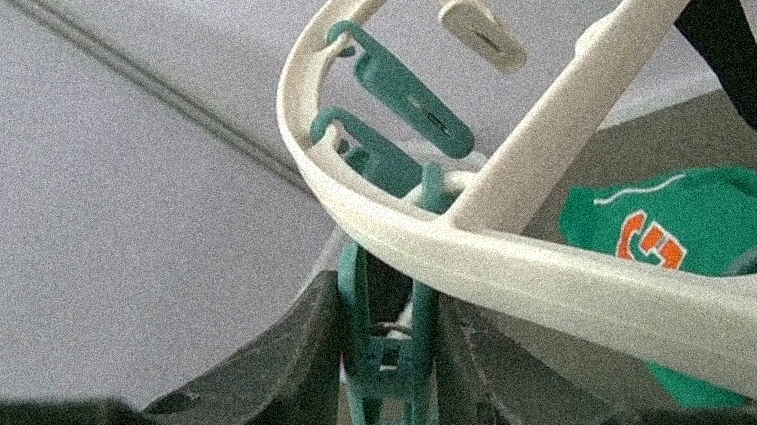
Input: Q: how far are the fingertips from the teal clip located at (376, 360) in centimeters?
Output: 2.1 cm
